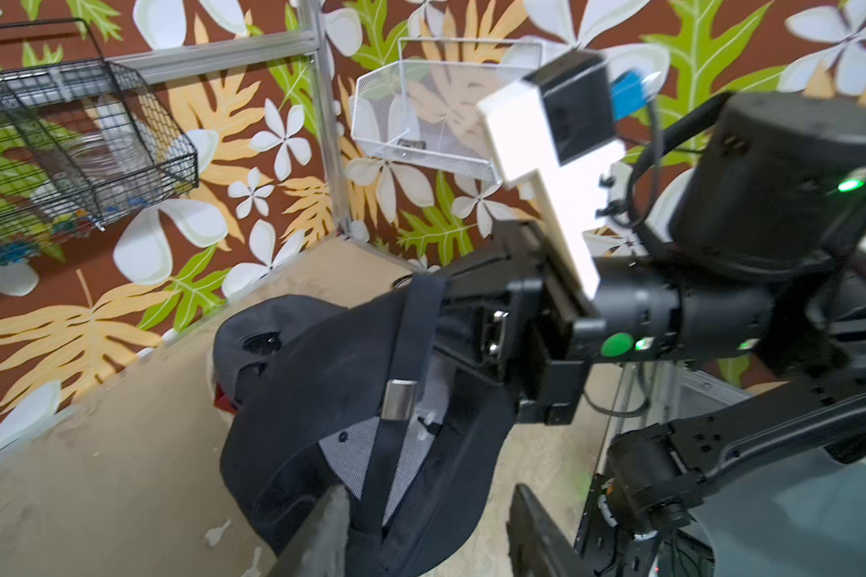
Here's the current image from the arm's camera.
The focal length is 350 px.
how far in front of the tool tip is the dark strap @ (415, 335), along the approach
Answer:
Around 3.4 inches
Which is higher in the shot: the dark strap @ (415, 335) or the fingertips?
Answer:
The dark strap @ (415, 335)
